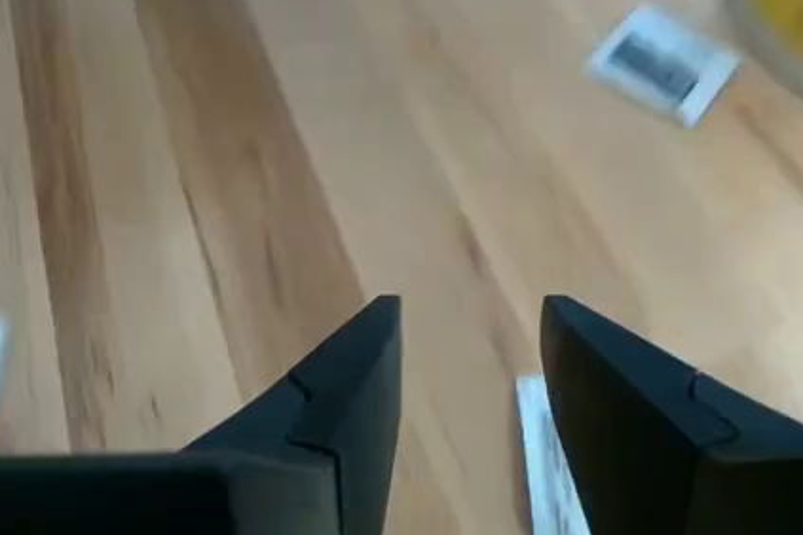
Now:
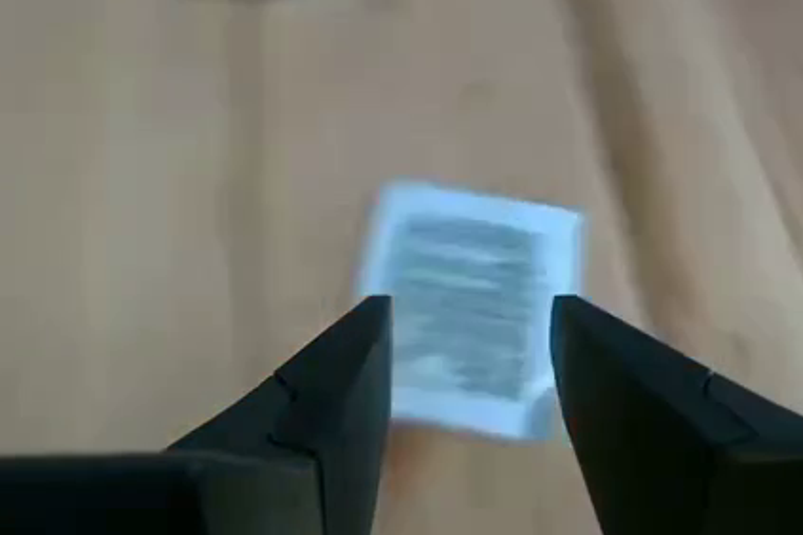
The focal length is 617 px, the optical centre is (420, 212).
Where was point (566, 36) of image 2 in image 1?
[26, 159]
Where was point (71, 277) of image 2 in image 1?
out of view
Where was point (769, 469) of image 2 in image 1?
on the gripper
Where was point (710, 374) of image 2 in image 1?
on the gripper
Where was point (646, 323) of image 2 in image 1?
[65, 404]
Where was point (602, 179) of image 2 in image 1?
[42, 282]
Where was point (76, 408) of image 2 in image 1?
out of view
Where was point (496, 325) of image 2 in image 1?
out of view
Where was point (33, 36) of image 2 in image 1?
out of view
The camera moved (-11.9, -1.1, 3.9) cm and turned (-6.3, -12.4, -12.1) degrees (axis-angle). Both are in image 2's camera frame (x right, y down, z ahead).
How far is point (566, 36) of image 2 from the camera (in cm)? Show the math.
Match in image 1: (26, 159)
Lens distortion: small
Without the rotation = (26, 159) rotated by (6.3, 12.4, 12.1) degrees = (211, 37)
Parallax in x = 211 − 566 = -355 px
Pixels from centre = 211 − 420 = -209 px
Depth = (focal length × move right − pixels from centre × move ahead) ÷ parallax = (617 × (-11.9) − (-209) × 3.9) ÷ (-355) = (-7342.3 − (-815.1)) ÷ (-355) = -6527.2 ÷ (-355) = 18.4 cm
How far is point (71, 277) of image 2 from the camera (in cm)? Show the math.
Match in image 1: out of view, so can't triangulate
Depth ≈ 14.5 cm
